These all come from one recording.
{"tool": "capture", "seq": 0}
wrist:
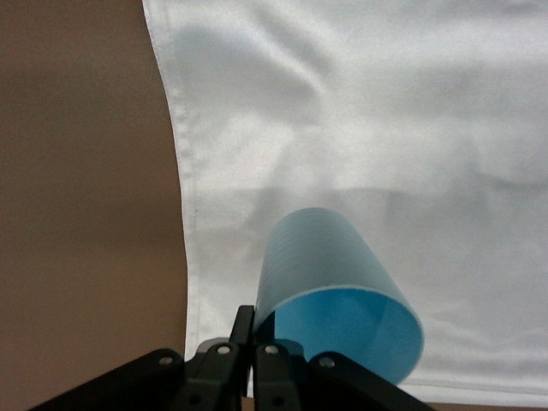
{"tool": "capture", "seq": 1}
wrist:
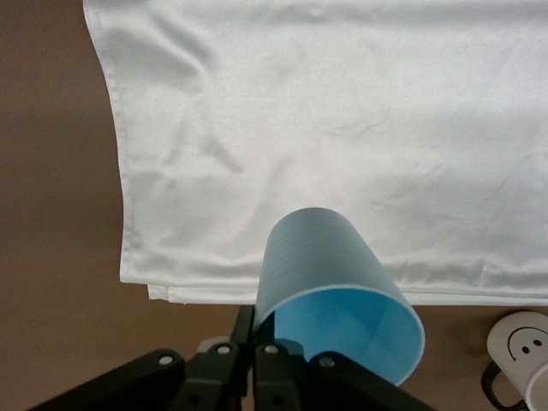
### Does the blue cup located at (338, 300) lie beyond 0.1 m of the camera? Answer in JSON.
{"estimate": true}

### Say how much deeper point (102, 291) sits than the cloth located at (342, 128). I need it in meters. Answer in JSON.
{"estimate_m": 0.072}

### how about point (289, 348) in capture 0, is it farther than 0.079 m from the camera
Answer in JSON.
{"estimate": true}

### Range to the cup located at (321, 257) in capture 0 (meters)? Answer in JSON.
{"estimate_m": 0.141}

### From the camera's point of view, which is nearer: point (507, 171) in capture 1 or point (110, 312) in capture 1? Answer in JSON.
{"estimate": "point (507, 171) in capture 1"}

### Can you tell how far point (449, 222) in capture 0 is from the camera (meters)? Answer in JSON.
{"estimate_m": 0.253}

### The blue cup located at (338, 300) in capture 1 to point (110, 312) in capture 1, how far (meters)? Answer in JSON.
{"estimate_m": 0.368}

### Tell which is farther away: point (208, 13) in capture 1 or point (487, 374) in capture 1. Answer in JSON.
{"estimate": "point (487, 374) in capture 1"}

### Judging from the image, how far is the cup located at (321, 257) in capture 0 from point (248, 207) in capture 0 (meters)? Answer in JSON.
{"estimate_m": 0.126}

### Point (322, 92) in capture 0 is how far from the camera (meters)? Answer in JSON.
{"estimate_m": 0.222}

